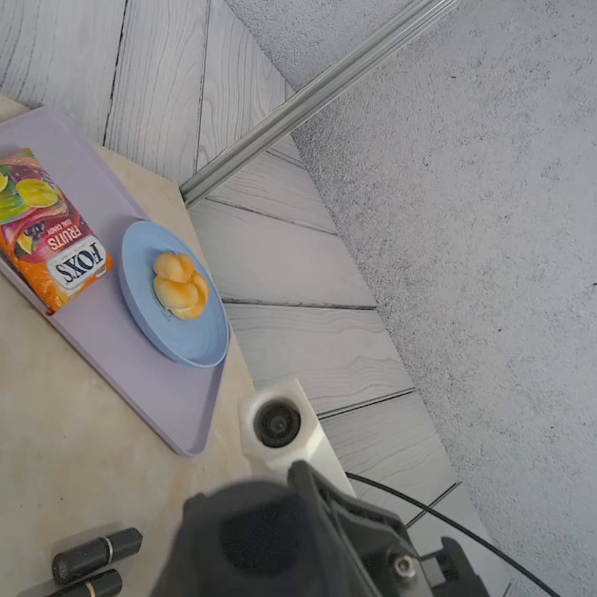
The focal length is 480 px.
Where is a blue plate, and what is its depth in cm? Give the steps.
Position in the image: (192, 342)
Edges: (132, 225), (210, 367)
Span in pixels = √((210 - 132)² + (367 - 225)²) = 162 px
Physical span ≈ 19.3 cm
Depth = focal length · physical span / span in pixels = 480 · 19.3 / 162 = 57.2 cm
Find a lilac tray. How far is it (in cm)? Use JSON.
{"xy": [167, 390], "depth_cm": 54.4}
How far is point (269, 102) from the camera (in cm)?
87.8
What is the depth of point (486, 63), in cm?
71.7
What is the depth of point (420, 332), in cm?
74.5
